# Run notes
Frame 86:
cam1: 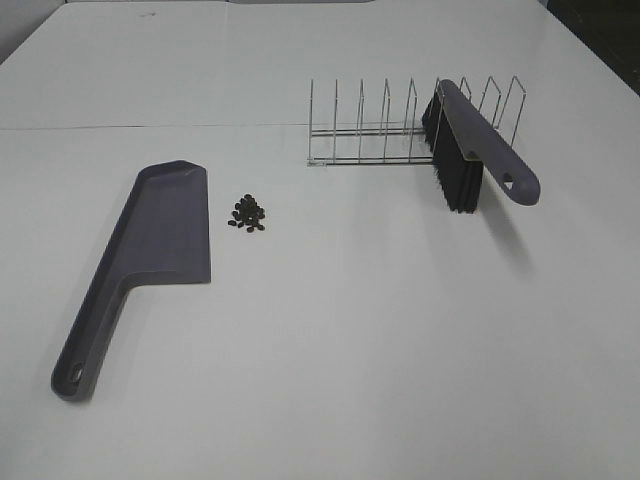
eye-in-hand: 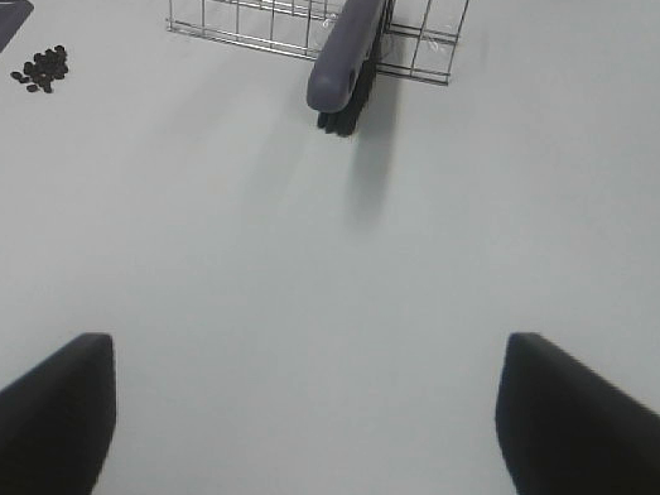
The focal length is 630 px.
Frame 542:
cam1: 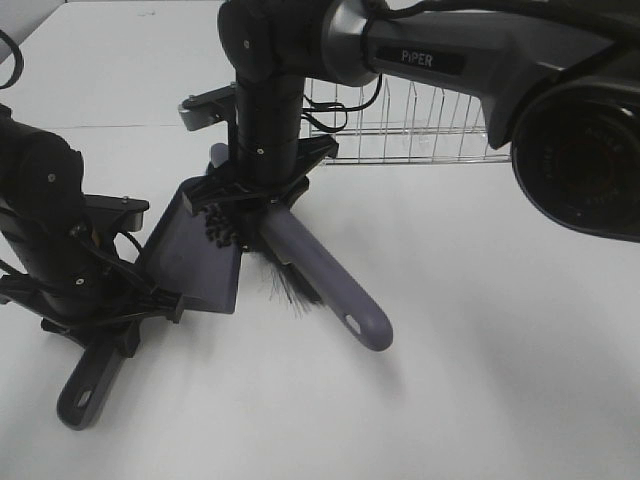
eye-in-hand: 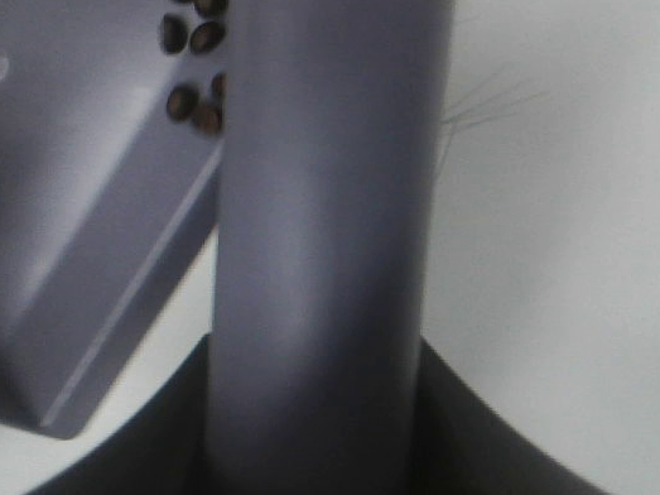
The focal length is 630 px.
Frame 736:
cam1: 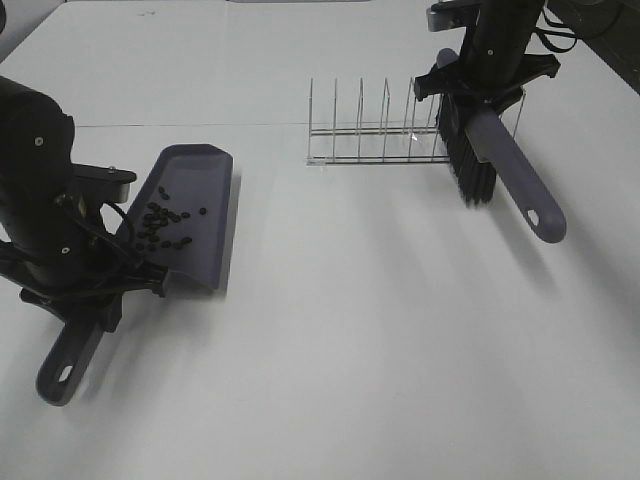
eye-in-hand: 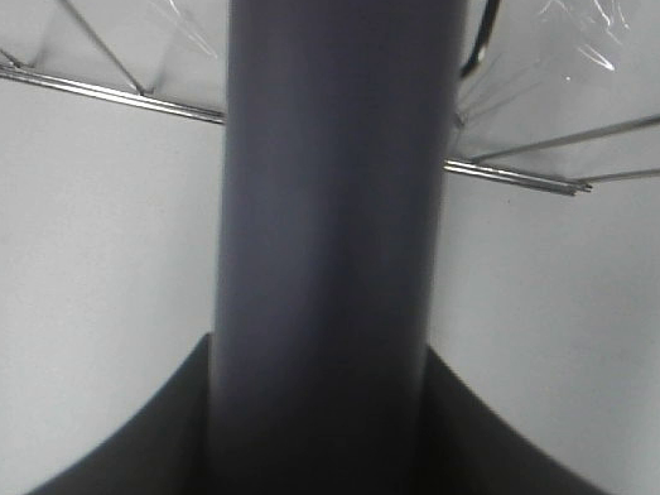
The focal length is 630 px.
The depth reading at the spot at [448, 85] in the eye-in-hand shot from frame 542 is 15.9 centimeters.
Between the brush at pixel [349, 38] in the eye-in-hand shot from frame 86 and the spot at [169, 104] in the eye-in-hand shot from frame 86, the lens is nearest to the brush at pixel [349, 38] in the eye-in-hand shot from frame 86.
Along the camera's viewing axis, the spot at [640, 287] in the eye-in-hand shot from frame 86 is 48.2 centimeters out.
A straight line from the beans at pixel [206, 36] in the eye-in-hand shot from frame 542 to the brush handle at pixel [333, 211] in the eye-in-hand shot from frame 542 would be 9.2 centimeters long.
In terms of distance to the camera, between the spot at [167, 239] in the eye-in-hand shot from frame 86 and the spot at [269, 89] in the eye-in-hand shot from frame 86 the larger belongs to the spot at [269, 89] in the eye-in-hand shot from frame 86.
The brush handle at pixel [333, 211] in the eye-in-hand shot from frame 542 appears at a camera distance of 8.3 centimeters.
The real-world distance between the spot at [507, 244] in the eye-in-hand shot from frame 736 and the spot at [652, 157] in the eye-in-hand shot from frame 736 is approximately 5.8 centimeters.
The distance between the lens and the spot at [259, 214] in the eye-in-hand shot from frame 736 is 8.4 centimeters.
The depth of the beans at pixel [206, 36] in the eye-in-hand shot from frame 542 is 15.5 centimeters.
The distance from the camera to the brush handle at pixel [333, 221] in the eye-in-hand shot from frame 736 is 8.2 centimeters.
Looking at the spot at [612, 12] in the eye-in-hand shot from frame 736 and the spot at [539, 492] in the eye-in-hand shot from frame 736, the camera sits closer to the spot at [539, 492] in the eye-in-hand shot from frame 736.
